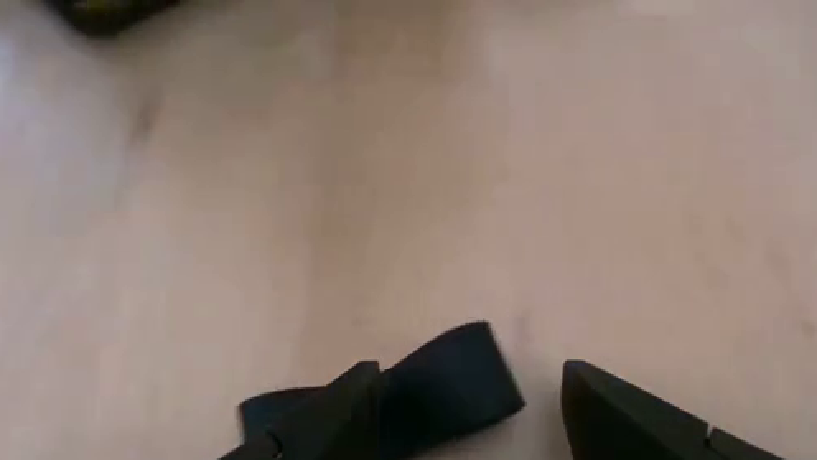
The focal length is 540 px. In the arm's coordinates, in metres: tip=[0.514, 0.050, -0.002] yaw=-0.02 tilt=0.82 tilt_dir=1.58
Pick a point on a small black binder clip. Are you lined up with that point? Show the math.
Small black binder clip: at (447, 388)
Going straight down, the gripper lands at: (479, 386)
Gap right in the image ≈ -0.006 m
Gap up in the image ≈ 0.000 m
Image right, in the arm's axes = (cos(yaw), sin(yaw)) = (cos(-0.02), sin(-0.02)) = (1.000, -0.020)
Image up, in the arm's axes = (-sin(yaw), cos(yaw)) = (0.020, 1.000)
Move = gap right × image right + gap up × image up = -0.006 × (1.000, -0.020) + 0.000 × (0.020, 1.000) = (-0.006, 0.000) m
Target = tip + move = (0.514, 0.050) + (-0.006, 0.000) = (0.508, 0.050) m
Length of the move = √((-0.006)² + 0.000²) = 0.006 m
Lined up (within 0.02 m)? 0.006 < 0.02, so yes
